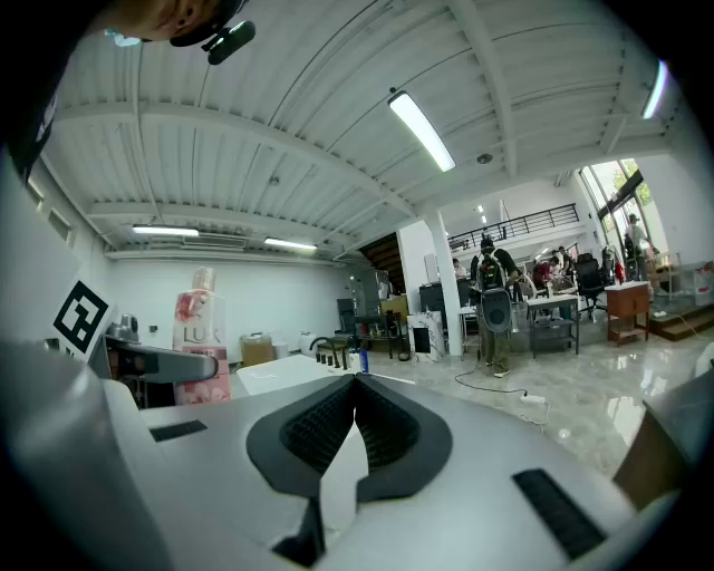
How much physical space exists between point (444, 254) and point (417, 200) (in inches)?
46.63

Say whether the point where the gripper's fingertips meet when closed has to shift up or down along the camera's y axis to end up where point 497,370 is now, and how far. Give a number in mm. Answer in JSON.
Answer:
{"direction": "down", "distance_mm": 906}

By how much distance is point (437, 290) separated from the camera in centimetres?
316.5

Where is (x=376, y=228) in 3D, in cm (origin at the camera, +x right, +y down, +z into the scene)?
(41.3, -142.8, 374.3)

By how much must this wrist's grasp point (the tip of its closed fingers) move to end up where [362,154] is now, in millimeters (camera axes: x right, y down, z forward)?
(50, -1747, 1669)

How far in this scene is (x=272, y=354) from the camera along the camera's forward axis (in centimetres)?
326.5

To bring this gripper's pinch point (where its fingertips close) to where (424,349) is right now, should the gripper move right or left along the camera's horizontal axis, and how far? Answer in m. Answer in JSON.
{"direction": "right", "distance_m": 1.082}

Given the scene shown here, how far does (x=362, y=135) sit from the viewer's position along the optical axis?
4.887 feet

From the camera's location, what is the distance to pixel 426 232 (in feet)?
16.06

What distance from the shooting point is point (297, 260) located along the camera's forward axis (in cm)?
432.5

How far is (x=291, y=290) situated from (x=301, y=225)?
1.93 m

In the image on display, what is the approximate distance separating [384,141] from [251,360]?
14.027 ft

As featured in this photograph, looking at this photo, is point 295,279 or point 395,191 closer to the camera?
point 395,191

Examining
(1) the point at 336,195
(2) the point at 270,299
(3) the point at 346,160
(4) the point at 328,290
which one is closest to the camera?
(3) the point at 346,160

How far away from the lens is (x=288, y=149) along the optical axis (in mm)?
1370

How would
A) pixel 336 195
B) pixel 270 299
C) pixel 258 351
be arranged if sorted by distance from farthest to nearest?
pixel 270 299
pixel 258 351
pixel 336 195

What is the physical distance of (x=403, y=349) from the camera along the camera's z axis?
10.829 feet

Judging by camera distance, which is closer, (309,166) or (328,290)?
(309,166)

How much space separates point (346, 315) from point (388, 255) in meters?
2.33

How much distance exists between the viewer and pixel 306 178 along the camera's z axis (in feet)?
6.80

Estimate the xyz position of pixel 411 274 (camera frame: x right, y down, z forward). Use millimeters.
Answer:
(1172, -337, 3663)

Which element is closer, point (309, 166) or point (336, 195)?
point (309, 166)

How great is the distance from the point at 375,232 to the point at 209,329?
3.90m

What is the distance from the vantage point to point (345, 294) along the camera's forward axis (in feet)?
19.03

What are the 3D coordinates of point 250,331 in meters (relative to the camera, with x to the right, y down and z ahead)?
(-2.539, 0.982, 3.518)

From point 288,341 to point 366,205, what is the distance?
374.2 centimetres

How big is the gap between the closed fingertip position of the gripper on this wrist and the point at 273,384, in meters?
1.39
